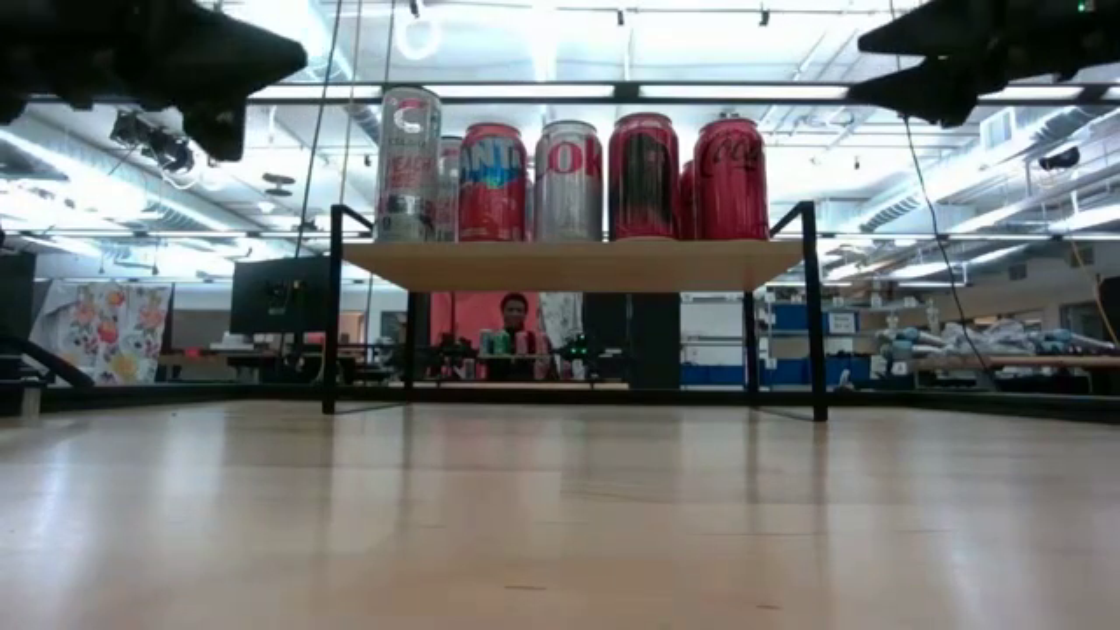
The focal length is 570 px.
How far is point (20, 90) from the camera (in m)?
0.342
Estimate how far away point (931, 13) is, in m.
0.398
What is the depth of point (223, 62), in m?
0.335
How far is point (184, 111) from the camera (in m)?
0.379
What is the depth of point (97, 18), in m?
0.282
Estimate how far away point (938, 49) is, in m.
0.393
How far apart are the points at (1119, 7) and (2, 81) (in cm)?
70.3
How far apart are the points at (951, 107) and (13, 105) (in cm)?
74.0
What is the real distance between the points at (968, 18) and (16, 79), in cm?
59.6
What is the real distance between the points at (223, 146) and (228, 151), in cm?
0.8
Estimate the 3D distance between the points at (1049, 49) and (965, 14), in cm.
7.0
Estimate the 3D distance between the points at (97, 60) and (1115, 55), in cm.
65.2
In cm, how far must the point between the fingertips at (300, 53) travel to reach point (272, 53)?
1.8
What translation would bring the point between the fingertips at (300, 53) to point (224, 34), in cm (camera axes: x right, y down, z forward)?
-3.6, -0.2, -2.0
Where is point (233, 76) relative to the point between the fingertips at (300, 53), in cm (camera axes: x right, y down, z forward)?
-4.3, 1.4, 0.1
